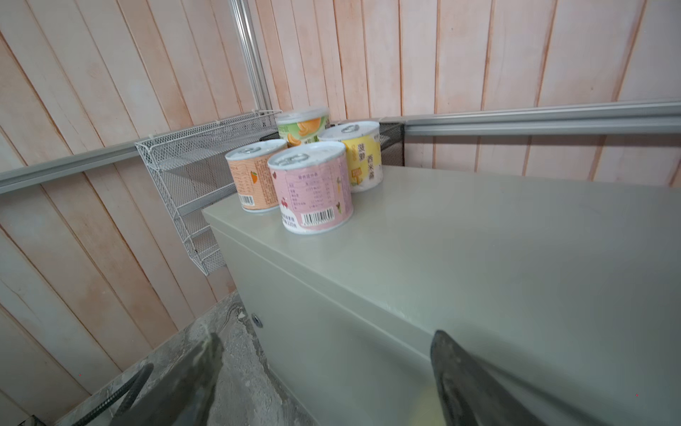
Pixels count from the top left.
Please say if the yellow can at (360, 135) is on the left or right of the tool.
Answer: right
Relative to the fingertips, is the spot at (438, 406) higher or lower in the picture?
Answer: lower
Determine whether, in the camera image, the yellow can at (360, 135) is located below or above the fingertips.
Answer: above
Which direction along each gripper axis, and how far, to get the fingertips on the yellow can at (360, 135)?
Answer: right by 0.042 metres, then up by 0.038 metres, then forward by 0.198 metres
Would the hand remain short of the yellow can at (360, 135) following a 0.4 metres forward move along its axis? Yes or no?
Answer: no
